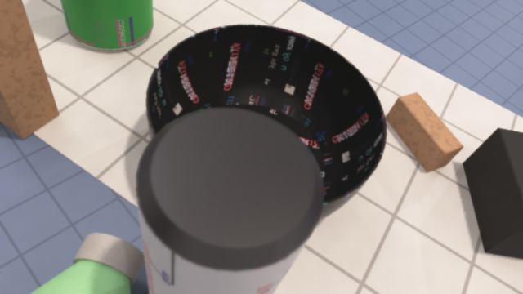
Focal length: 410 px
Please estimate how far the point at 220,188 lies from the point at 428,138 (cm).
22.3
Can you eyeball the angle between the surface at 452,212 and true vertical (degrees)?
90
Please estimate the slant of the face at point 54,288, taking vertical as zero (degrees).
50
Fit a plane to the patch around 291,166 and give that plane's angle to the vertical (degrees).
90
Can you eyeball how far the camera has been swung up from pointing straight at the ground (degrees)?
38
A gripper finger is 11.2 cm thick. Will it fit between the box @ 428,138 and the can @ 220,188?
Yep.
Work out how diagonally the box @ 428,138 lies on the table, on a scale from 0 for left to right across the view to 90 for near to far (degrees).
64
